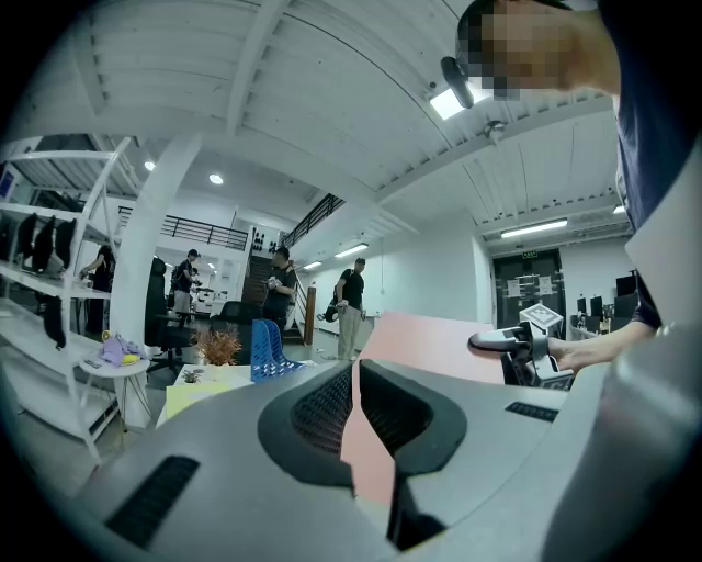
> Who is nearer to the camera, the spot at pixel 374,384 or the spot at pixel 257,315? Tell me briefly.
The spot at pixel 374,384 is nearer the lens.
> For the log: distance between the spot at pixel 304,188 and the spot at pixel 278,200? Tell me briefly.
Approximately 4 feet.
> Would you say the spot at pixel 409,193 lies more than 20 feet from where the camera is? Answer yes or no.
No
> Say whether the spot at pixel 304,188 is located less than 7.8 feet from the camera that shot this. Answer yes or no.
No
